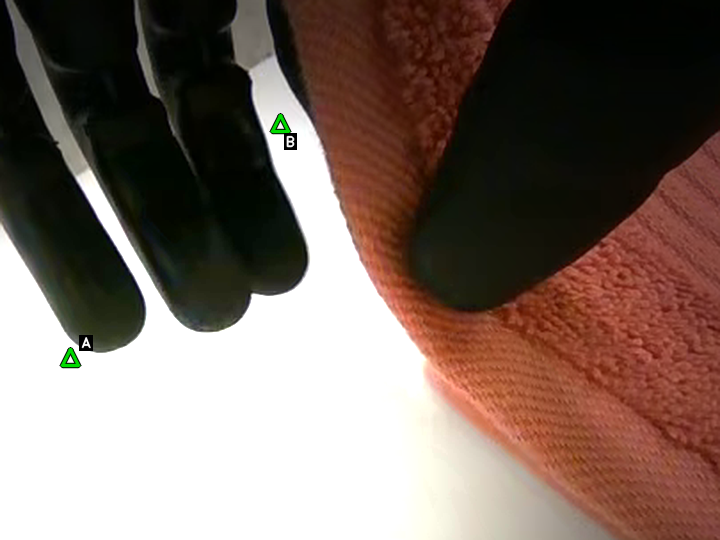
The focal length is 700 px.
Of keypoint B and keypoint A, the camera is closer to keypoint A.
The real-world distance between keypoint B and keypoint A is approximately 201 millimeters.
